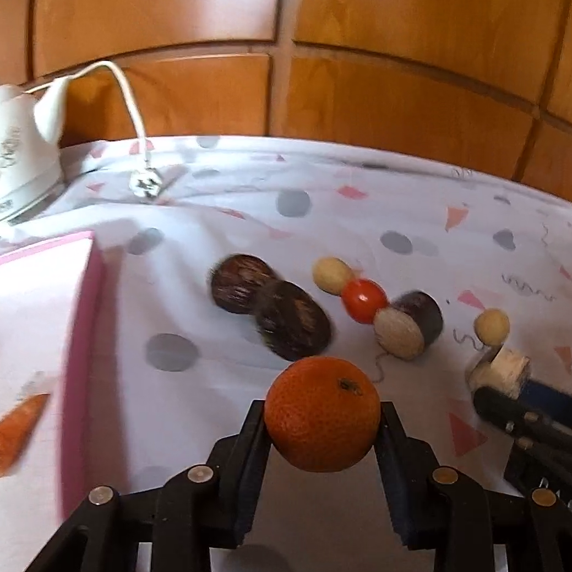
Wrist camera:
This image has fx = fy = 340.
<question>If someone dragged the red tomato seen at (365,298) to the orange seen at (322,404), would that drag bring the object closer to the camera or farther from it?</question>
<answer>closer</answer>
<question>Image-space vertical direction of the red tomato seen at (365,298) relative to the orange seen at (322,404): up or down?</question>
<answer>up</answer>
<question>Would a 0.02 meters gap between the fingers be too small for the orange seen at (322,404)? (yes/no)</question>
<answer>yes</answer>
